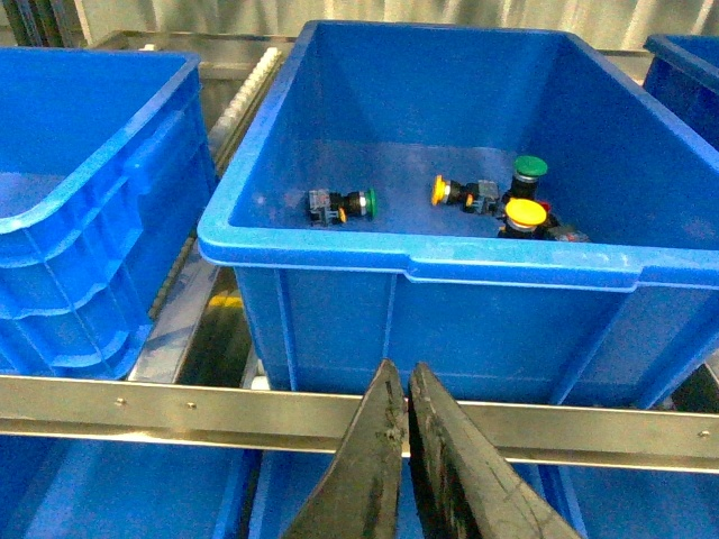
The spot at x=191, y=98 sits 464 millimetres from the camera.
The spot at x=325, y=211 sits 530 millimetres from the camera.
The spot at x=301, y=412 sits 338 millimetres from the camera.
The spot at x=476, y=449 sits 70 millimetres from the camera.
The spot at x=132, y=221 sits 362 millimetres from the camera.
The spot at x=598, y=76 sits 495 millimetres from the camera.
